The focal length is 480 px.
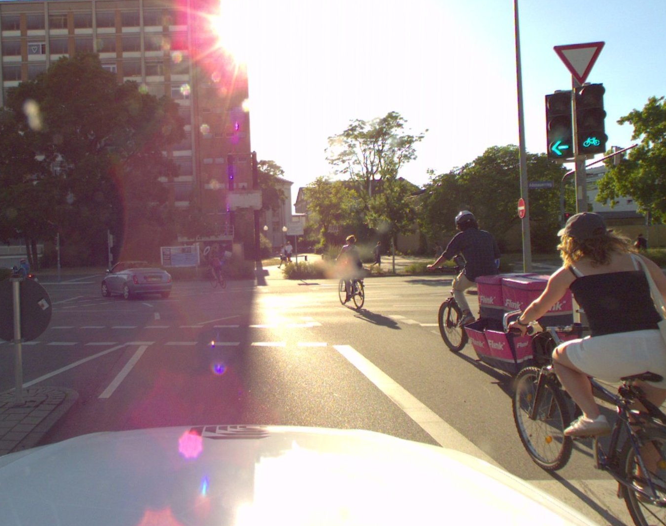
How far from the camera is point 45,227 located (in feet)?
117

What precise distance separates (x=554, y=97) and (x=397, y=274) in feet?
74.5

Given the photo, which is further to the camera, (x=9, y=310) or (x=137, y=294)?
(x=137, y=294)

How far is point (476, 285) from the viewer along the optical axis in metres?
6.26

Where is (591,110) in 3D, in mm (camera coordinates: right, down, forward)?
(2897, -1771, 6412)

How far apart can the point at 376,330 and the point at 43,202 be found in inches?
1374

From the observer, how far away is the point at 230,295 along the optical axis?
55.9ft

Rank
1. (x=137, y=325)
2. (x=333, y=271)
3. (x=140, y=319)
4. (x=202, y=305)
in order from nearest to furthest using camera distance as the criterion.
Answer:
(x=137, y=325), (x=140, y=319), (x=202, y=305), (x=333, y=271)

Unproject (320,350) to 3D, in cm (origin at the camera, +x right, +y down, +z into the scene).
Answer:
(-24, 119, 679)

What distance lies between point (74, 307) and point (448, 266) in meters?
11.4

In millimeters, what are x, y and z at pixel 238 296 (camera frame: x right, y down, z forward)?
(-3385, 1162, 16610)

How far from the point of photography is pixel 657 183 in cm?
4296

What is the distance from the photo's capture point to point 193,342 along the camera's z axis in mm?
7346

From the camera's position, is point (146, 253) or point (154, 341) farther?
point (146, 253)

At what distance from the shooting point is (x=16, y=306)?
12.4 feet

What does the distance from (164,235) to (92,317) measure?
1474 inches

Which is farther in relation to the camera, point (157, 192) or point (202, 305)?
point (157, 192)

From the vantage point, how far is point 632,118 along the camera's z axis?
45819 mm

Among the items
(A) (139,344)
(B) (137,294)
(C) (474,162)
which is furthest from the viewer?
(C) (474,162)

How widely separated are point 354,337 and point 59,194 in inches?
1411

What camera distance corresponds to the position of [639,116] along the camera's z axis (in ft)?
137

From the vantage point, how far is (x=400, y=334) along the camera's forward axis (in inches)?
322

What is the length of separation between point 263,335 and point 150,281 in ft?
29.6
